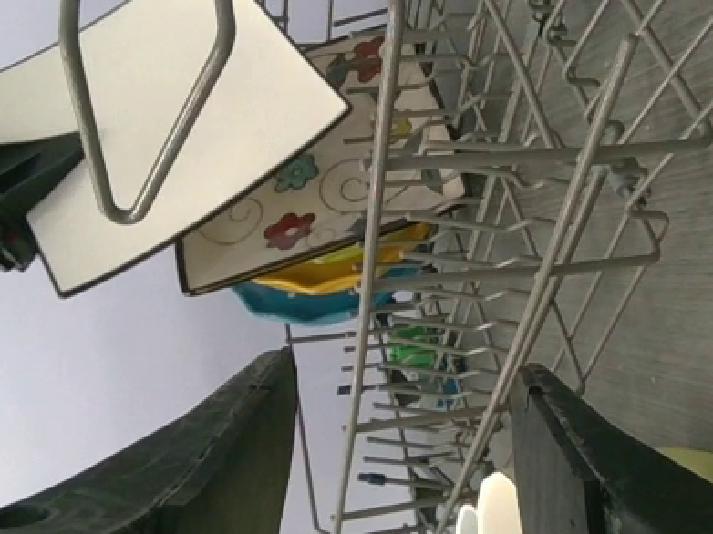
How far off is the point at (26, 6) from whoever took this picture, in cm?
It's 89.5 centimeters away.
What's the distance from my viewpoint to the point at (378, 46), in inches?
The depth is 25.7 inches.
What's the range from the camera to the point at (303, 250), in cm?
The camera is 54.1 centimeters from the point at (303, 250).
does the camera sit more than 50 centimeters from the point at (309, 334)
Yes
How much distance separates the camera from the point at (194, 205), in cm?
It's 51.3 centimeters away.
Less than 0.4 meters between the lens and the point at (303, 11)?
No
